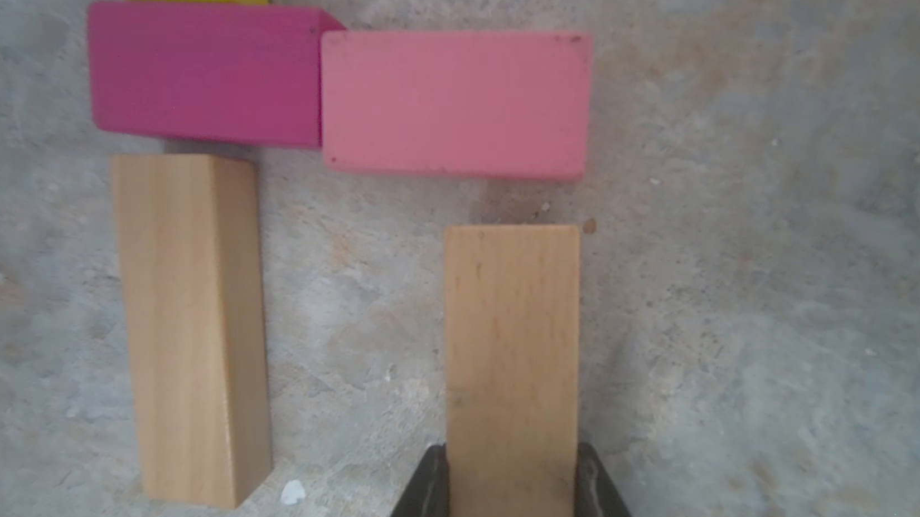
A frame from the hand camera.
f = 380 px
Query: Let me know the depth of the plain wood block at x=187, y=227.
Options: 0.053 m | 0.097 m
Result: 0.097 m
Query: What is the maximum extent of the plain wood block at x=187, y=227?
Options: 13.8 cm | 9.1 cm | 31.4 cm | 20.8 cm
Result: 9.1 cm
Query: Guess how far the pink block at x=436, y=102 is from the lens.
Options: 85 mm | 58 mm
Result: 85 mm
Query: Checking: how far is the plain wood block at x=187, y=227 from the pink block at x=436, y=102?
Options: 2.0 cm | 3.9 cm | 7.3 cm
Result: 7.3 cm
